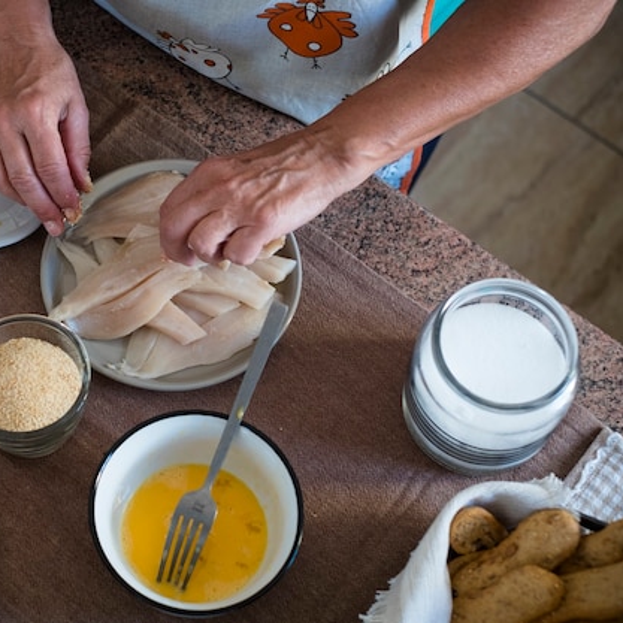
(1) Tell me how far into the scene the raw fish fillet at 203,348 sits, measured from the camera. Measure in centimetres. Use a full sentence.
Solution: The z-distance from the camera to the raw fish fillet at 203,348 is 101.0 centimeters.
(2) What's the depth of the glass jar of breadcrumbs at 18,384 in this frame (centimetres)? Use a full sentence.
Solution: The glass jar of breadcrumbs at 18,384 has a depth from the camera of 96.3 centimeters.
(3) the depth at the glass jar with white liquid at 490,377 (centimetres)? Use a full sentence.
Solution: The camera's distance to the glass jar with white liquid at 490,377 comes out to 93.0 centimeters.
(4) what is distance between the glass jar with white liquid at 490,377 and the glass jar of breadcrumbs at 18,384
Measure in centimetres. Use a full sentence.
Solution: The distance separating the glass jar with white liquid at 490,377 and the glass jar of breadcrumbs at 18,384 is roughly 29.8 centimeters.
